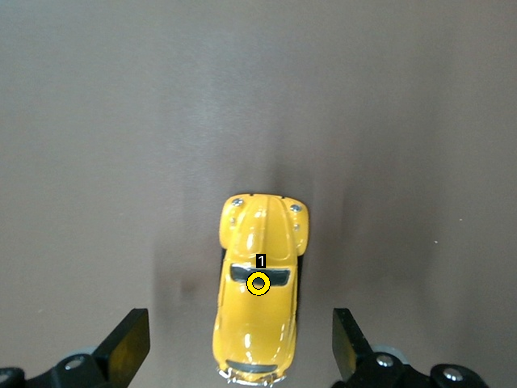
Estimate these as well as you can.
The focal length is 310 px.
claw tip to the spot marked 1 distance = 1.0 inches.
